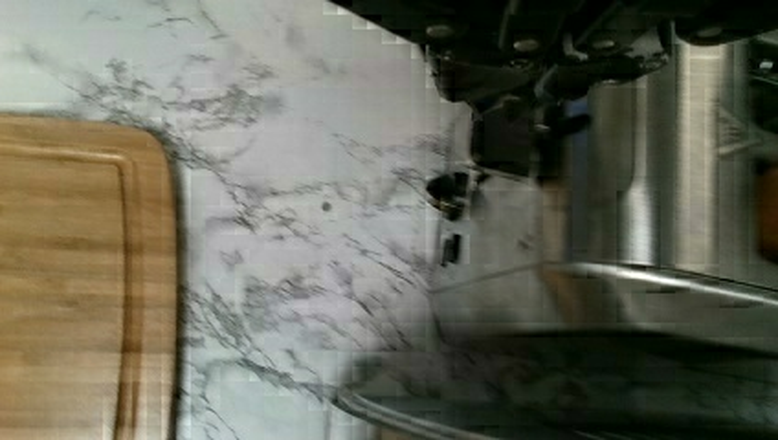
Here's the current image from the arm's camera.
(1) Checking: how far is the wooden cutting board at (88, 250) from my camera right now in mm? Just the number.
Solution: 301
